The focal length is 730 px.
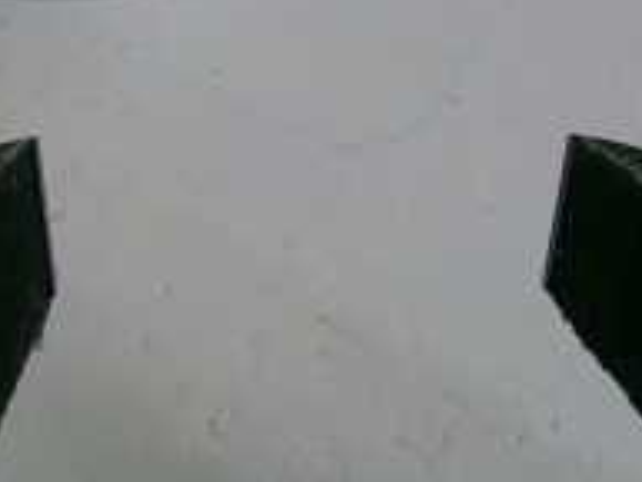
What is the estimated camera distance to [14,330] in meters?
0.094

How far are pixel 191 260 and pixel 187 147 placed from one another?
1.88 inches

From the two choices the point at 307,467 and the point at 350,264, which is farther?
the point at 350,264

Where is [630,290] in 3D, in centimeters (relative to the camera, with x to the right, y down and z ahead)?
(4.0, 0.6, 9.9)

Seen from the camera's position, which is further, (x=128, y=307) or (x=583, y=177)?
(x=128, y=307)

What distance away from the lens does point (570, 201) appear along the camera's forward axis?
11.3 centimetres

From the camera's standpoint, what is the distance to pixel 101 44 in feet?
0.872

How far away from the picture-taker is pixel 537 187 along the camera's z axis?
24.9cm

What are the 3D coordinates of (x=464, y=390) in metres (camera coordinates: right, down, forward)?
(0.036, 0.039, 0.194)

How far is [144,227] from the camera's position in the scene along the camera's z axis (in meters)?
0.212

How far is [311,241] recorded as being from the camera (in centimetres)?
21.8

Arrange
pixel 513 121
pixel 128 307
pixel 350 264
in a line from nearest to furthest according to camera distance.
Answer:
pixel 128 307 < pixel 350 264 < pixel 513 121

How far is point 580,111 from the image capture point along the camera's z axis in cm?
27.9

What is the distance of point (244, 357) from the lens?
18.9 centimetres

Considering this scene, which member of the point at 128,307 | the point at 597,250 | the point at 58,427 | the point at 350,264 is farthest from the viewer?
the point at 350,264

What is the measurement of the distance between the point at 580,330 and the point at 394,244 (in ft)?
0.374

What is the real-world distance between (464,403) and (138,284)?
0.092 metres

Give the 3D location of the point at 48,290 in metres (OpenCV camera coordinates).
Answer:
(-0.044, 0.008, 0.112)

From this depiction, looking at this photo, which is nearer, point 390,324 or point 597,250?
point 597,250

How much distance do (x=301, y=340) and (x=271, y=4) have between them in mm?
162

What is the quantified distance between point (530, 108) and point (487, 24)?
0.054 m

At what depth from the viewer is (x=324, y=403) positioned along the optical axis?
185 mm

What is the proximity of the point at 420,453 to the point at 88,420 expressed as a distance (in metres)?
0.081
